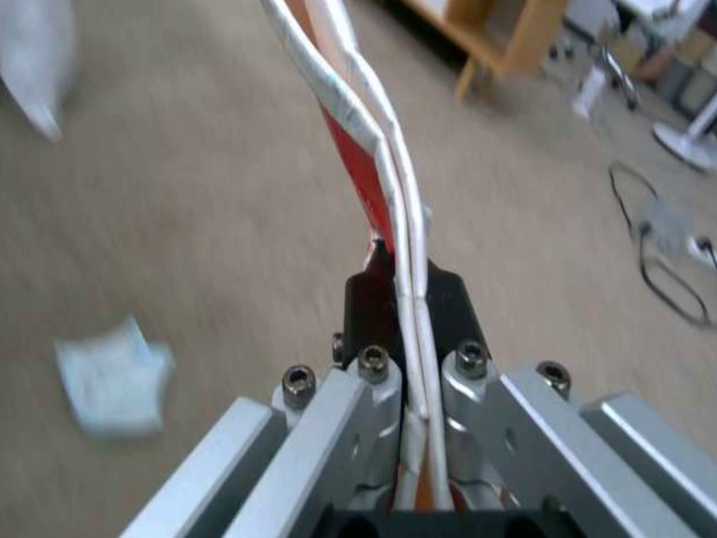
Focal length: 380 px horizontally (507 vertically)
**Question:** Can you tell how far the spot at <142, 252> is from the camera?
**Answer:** approximately 571 mm

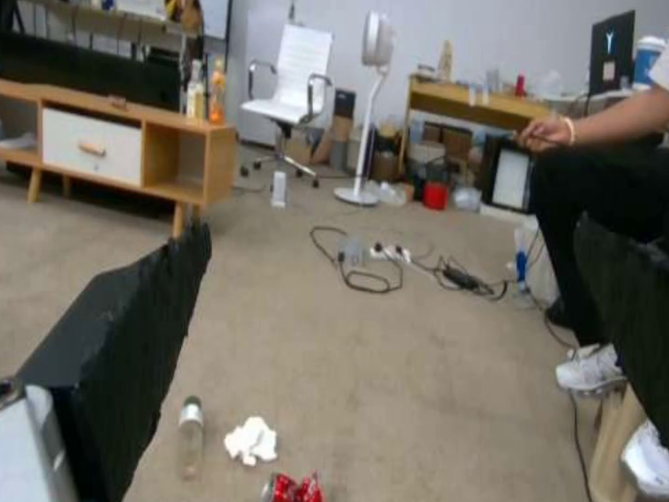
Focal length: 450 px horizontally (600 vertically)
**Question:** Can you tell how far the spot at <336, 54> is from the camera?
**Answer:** approximately 4675 mm

